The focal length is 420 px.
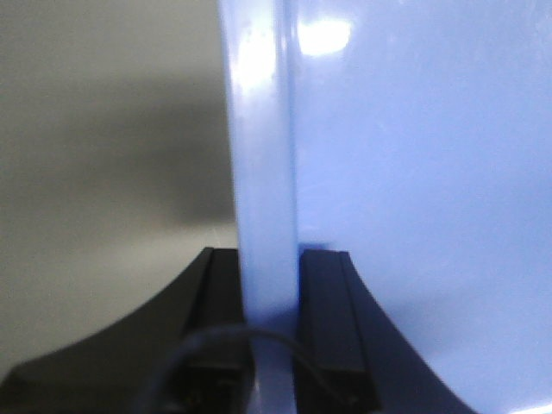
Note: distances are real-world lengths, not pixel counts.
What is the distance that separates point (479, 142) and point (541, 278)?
6.3cm

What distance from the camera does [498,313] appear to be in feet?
0.503

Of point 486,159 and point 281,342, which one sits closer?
point 281,342

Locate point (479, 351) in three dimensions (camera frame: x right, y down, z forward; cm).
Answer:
(7.8, 6.0, 15.8)

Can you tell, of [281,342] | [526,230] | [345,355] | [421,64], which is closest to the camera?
[345,355]

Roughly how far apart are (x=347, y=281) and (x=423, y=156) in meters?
0.055

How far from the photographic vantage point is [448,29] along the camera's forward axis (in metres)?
0.123

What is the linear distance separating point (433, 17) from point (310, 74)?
40 mm

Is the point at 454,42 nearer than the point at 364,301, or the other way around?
the point at 364,301

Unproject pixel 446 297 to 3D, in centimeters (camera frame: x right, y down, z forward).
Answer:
(6.2, 3.8, 14.7)

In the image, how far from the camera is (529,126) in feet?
0.447

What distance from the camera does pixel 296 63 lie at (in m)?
0.119

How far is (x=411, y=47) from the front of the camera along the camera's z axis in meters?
0.121

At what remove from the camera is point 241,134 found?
0.260ft

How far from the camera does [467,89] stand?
0.126 m

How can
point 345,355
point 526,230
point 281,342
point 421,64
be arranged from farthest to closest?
point 526,230, point 421,64, point 281,342, point 345,355

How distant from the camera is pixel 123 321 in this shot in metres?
0.075

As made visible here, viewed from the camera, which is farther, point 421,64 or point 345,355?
point 421,64

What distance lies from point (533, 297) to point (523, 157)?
5.6cm

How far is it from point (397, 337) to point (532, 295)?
0.109 metres

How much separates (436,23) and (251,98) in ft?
0.246

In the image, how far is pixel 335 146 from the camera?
0.125m

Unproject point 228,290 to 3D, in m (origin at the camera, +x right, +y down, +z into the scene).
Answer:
(-0.008, 0.022, 0.092)
